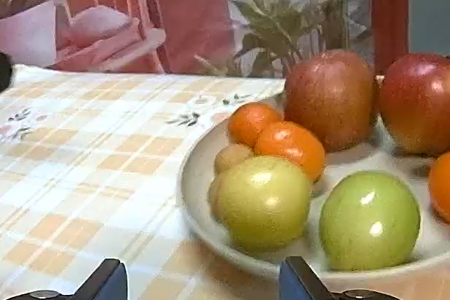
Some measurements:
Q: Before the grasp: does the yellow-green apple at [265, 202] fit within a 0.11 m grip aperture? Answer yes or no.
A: Yes.
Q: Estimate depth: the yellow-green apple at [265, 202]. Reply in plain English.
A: The depth is 0.249 m.
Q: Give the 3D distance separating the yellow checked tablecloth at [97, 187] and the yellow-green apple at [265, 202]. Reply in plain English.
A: Somewhere around 0.157 m.
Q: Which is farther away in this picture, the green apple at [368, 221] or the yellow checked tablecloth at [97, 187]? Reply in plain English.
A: The yellow checked tablecloth is more distant.
